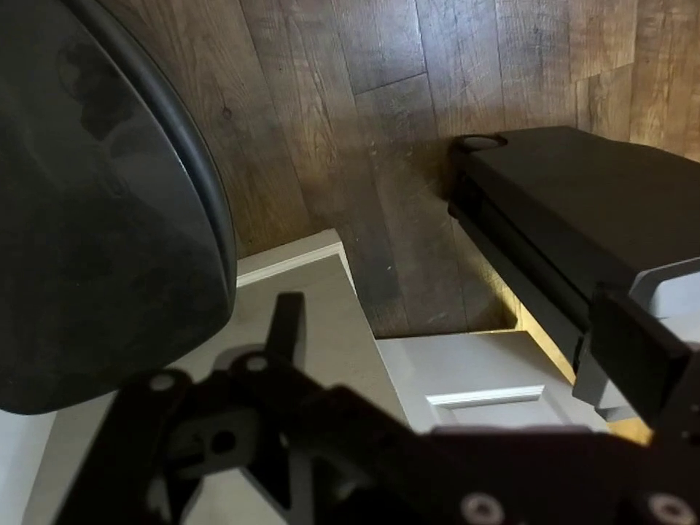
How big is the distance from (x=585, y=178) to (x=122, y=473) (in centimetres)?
95.6

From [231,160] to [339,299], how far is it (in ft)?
1.183

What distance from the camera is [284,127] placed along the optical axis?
1.081 metres

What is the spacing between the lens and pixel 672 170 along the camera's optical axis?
913 millimetres

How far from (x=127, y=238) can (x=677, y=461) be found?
459 millimetres

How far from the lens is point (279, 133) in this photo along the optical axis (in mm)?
1084

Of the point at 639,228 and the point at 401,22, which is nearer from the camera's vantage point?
the point at 639,228

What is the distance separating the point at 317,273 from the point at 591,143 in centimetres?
61.8

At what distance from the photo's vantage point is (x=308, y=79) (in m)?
1.045

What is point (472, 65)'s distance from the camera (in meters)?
1.108

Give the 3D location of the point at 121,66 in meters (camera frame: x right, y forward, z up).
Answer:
(-0.172, 0.405, 0.148)

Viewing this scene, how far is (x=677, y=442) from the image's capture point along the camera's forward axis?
0.278ft

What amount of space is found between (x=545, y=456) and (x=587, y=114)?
4.288 feet

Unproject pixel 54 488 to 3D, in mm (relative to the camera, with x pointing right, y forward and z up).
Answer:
(-423, 767, -323)

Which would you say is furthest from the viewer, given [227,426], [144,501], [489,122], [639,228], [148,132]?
[489,122]

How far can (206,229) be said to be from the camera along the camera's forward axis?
48.1cm

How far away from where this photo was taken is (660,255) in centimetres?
65.0

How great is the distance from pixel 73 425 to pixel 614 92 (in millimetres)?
1283

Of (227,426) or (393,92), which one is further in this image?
(393,92)

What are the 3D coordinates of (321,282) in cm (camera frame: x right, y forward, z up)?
(-5.9, 109.2, -4.1)

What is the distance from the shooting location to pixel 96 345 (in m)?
0.519

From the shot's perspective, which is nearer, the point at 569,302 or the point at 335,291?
the point at 569,302

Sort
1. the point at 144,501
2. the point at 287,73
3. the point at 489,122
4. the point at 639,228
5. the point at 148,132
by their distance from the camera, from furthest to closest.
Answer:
the point at 489,122, the point at 287,73, the point at 639,228, the point at 148,132, the point at 144,501
